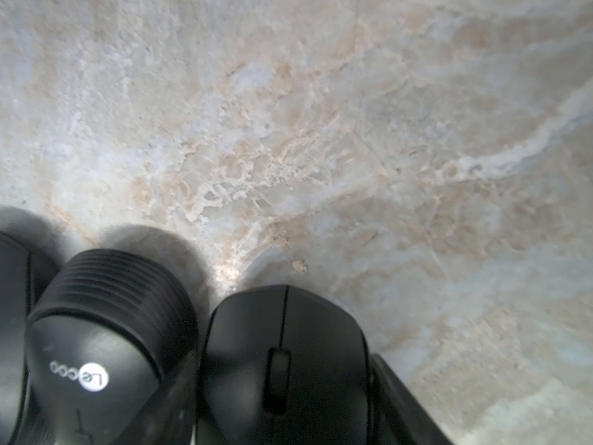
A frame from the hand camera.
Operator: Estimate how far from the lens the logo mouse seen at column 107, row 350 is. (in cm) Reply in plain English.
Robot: Around 8.8 cm.
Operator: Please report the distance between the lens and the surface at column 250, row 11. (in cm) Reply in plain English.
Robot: That's 9.1 cm.
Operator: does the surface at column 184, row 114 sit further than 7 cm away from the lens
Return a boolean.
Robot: True
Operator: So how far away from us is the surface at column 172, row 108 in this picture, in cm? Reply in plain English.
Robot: Around 10.0 cm.
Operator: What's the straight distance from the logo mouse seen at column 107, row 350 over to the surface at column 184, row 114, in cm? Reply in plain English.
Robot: It's about 8.1 cm.
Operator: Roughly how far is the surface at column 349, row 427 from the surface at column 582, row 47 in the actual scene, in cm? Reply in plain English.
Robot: Somewhere around 12.5 cm.
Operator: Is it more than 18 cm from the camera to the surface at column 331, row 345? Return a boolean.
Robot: False
